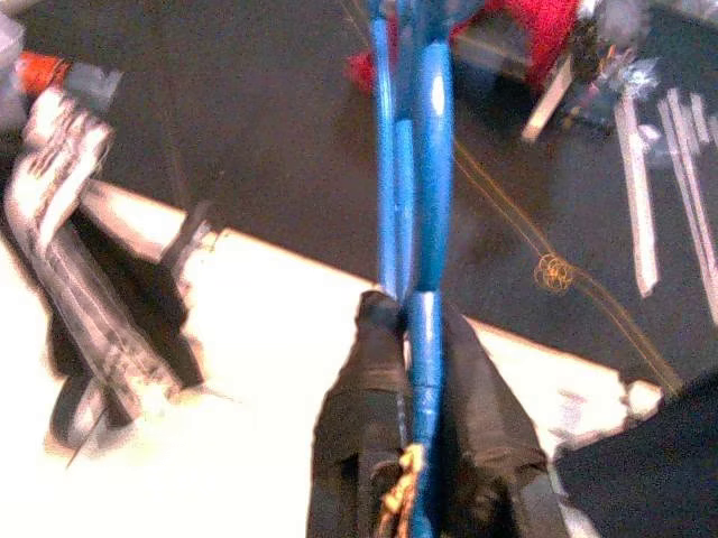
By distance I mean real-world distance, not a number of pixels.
> Calculate the distance from pixel (223, 413) to pixel (696, 252).
51.3 inches
> Report the depth value at pixel (54, 493).
26.7 inches
> Give me the depth of pixel (494, 312).
40.2 inches
> How far is pixel (696, 252) beyond pixel (223, 413) as seen from the camera?
18.5 inches
> Find the depth of pixel (540, 249).
45.4 inches
> Tell me the distance from the viewpoint to pixel (168, 444).
29.5 inches
